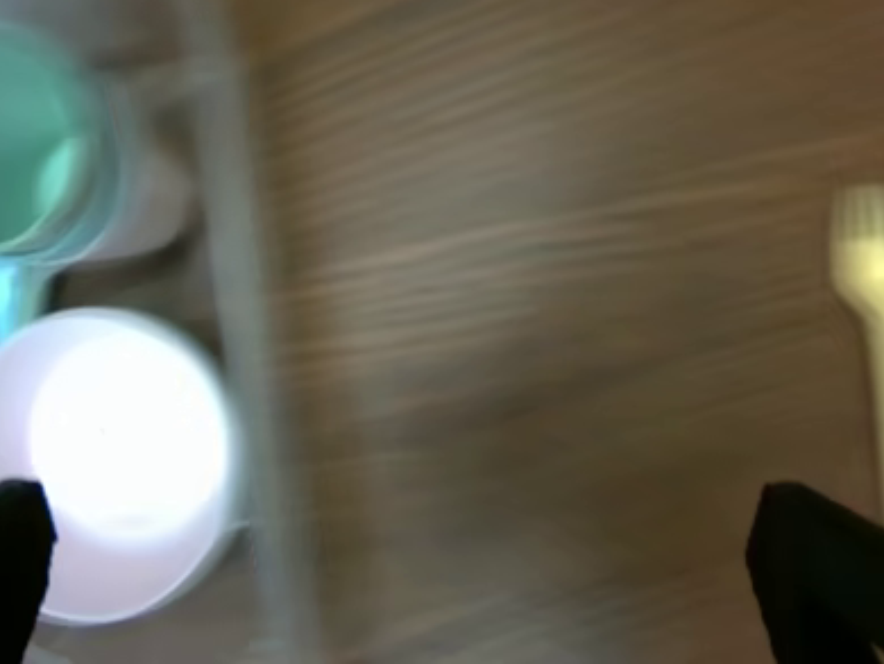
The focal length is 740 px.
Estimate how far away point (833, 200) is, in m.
0.32
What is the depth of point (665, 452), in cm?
31.6
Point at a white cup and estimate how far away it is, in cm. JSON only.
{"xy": [89, 411], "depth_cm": 31.8}
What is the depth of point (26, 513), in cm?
9.2
